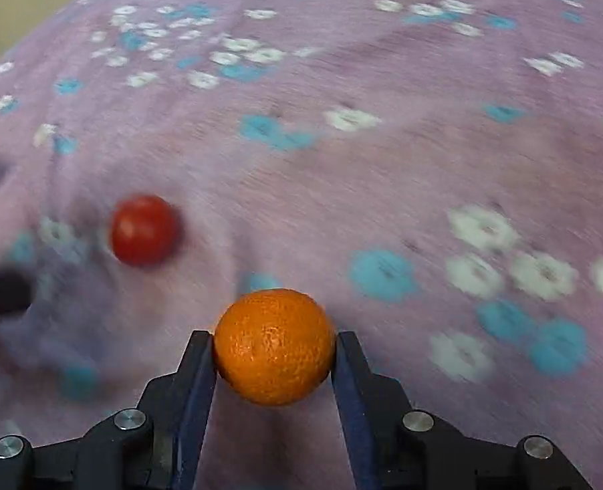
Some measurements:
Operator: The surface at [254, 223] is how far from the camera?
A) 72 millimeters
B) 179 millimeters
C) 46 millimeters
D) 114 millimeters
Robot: B)
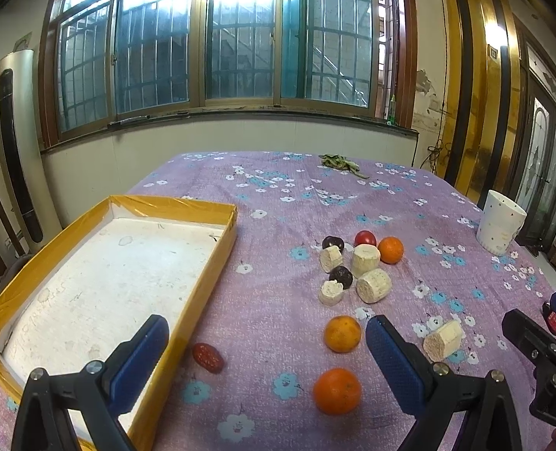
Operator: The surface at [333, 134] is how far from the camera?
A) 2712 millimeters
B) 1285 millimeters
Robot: B)
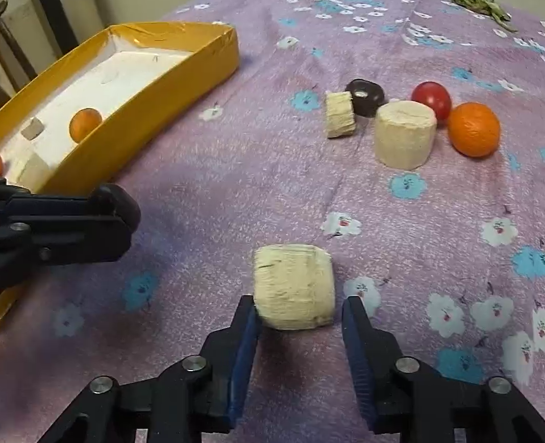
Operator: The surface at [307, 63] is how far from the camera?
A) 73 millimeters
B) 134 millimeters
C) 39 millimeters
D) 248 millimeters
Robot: D)
